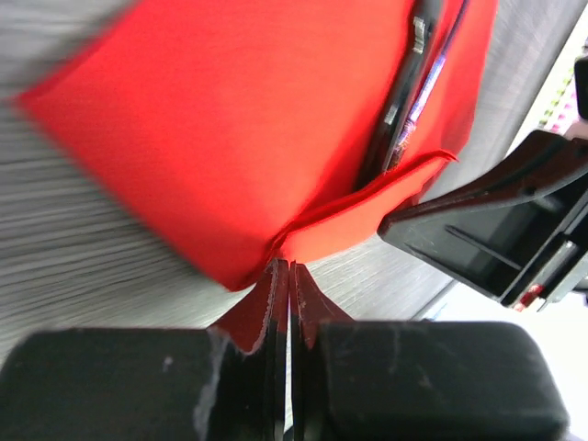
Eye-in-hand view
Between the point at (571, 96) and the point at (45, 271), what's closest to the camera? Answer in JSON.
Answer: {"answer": "point at (45, 271)"}
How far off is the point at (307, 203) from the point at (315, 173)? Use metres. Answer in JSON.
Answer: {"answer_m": 0.013}
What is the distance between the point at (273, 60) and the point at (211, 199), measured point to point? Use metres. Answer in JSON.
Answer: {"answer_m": 0.043}
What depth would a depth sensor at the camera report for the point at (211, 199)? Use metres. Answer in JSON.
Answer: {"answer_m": 0.106}
